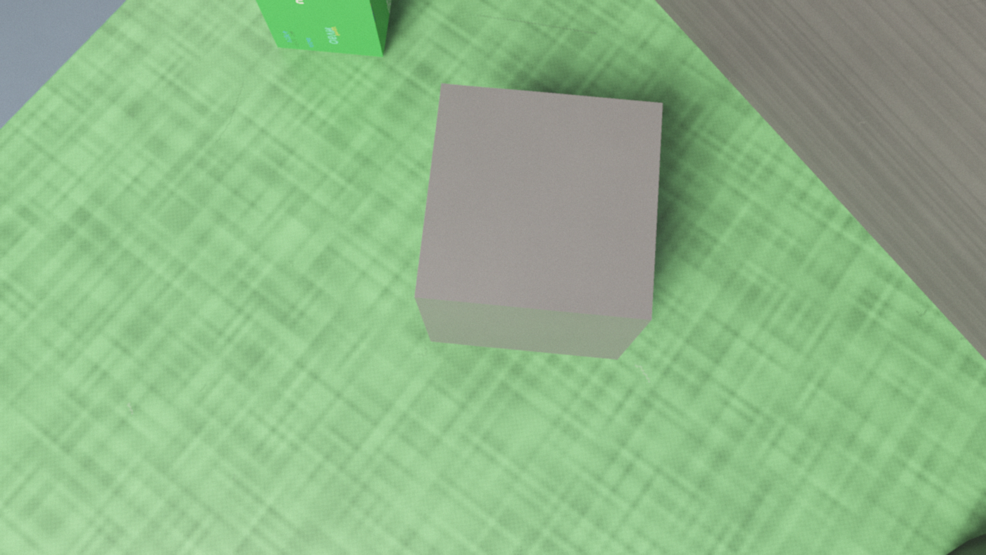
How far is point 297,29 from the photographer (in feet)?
0.917

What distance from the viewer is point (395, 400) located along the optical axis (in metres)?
0.262

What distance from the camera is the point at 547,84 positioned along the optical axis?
0.951 ft

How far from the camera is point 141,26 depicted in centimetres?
29.6

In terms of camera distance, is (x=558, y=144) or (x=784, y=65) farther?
(x=784, y=65)

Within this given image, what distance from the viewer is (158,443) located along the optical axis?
0.848 feet

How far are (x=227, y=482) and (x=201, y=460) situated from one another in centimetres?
1.1

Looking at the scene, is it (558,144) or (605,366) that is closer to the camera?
(558,144)

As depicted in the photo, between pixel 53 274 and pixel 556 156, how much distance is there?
169 mm

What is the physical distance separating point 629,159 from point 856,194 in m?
0.094

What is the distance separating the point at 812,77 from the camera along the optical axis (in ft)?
0.824

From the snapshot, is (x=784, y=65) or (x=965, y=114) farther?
(x=784, y=65)

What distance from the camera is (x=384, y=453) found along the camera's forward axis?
0.258m

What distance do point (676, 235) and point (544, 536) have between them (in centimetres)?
10.4

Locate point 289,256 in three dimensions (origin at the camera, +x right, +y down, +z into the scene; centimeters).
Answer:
(-6.6, -0.7, 27.4)

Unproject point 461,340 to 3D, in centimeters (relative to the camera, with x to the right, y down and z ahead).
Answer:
(-1.0, 1.9, 26.0)

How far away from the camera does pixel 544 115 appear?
223 mm

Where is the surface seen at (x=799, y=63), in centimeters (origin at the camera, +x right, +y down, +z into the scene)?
(9.1, -6.4, 25.2)

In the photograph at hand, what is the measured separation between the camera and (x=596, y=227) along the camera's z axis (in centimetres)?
21.5

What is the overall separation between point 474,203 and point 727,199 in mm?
104

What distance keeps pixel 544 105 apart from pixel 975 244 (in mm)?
127
